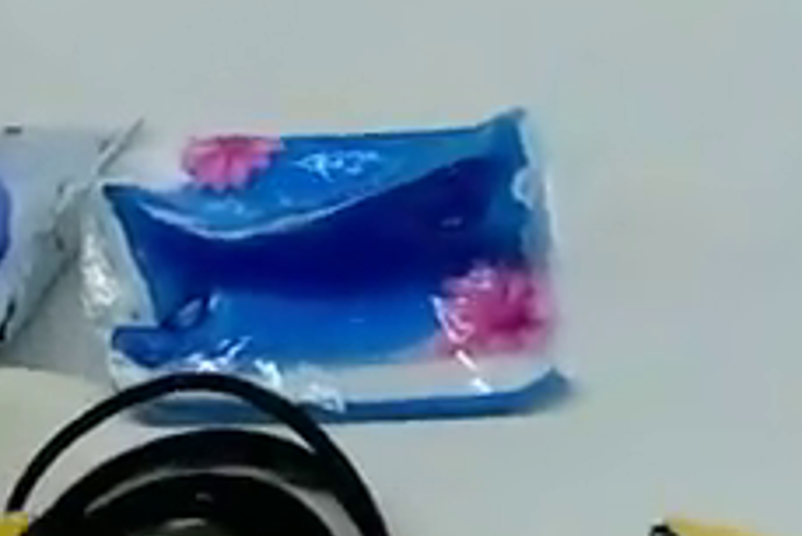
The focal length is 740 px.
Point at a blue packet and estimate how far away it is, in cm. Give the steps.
Position in the image: (358, 275)
Edge pixels: (89, 294), (546, 260)
Span in the image = sqrt((546 - 89)^2 + (294 - 260)^2) = 458 px
True span: about 13.4 cm
Distance = focal length * true span / span in the image = 740 * 13.4 / 458 = 21.7 cm
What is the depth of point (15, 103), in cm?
37.6
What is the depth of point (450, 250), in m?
0.21
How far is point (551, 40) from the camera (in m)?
0.29
